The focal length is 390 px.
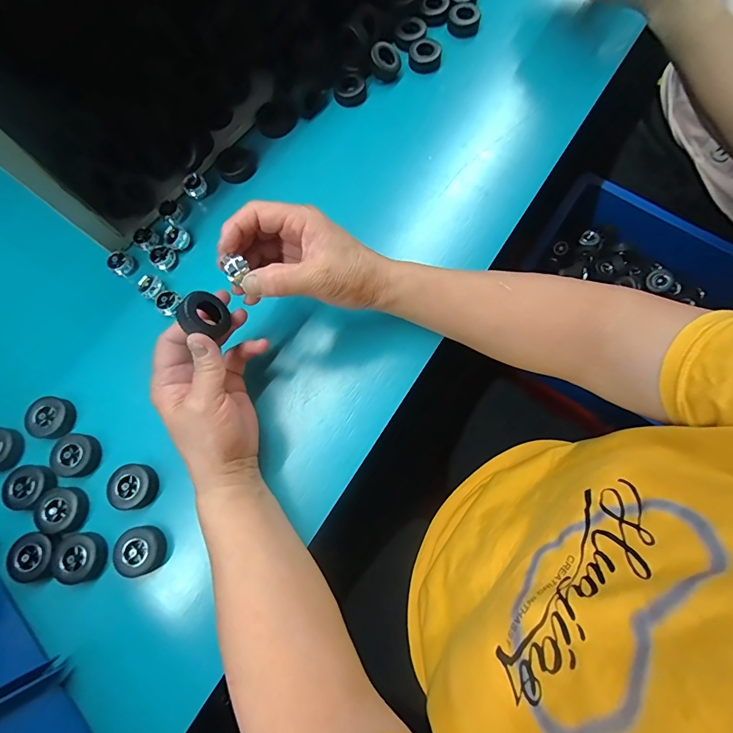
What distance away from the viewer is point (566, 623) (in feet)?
0.72

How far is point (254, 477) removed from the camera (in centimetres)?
30.1

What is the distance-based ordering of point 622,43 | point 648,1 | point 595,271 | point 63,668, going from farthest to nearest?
point 595,271, point 622,43, point 648,1, point 63,668

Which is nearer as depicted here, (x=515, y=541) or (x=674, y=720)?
(x=674, y=720)

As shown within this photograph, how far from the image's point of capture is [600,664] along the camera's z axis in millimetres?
194

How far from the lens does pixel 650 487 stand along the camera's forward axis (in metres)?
0.24

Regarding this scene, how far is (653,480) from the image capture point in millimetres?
244

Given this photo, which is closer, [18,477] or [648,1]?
[18,477]

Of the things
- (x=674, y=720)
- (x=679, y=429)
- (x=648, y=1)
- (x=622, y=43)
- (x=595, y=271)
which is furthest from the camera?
(x=595, y=271)

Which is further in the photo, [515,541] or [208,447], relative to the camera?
[515,541]

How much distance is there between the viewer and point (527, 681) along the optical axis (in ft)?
0.70

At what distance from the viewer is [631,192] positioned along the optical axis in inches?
23.99

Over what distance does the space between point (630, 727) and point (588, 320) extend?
0.809 feet

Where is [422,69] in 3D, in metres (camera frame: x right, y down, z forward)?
(0.066, -0.354, 0.465)

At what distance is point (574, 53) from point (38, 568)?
0.82 meters

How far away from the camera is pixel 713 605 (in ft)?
0.58

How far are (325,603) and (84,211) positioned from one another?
1.331ft

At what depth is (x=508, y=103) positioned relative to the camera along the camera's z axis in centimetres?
55.5

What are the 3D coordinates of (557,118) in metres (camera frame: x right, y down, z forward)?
(0.261, -0.340, 0.534)

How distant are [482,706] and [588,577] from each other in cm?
9.7

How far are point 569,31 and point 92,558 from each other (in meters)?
0.80

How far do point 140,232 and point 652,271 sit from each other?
736 mm

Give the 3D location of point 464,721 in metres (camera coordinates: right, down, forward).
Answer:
(0.057, 0.209, 0.230)
